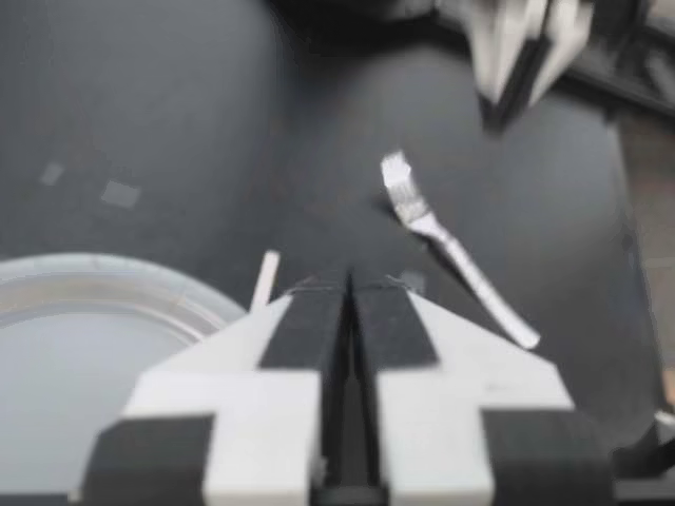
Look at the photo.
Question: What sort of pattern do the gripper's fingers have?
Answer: They have bold, blocky patches of black and white.

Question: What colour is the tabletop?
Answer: Dark grey or black

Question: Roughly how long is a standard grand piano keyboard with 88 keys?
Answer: About 1.2 metres

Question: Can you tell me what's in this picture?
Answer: A black and white gripper reaches over a dark tabletop with a fork and part of a round, pale dish on it.

Question: Which is at less depth: pixel (638, 440) or pixel (508, 147)?
Answer: pixel (638, 440)

Question: How much further away from here is the fork located at (454, 254) than pixel (74, 324), in meters? Number only.
Answer: 0.099

